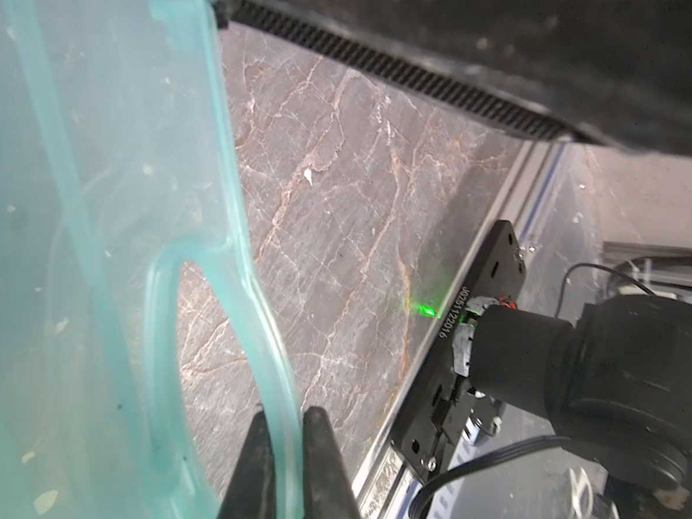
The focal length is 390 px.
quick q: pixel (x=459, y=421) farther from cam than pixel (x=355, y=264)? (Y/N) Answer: Y
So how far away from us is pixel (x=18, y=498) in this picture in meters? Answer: Approximately 0.119 m.
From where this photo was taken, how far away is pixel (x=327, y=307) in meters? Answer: 0.215 m, roughly.
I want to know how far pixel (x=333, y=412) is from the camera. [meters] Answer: 0.229 m from the camera.
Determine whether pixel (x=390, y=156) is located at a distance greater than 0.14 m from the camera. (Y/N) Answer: Y
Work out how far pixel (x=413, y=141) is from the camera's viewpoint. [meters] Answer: Close to 0.255 m.
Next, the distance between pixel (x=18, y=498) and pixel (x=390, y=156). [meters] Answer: That's roughly 0.222 m.
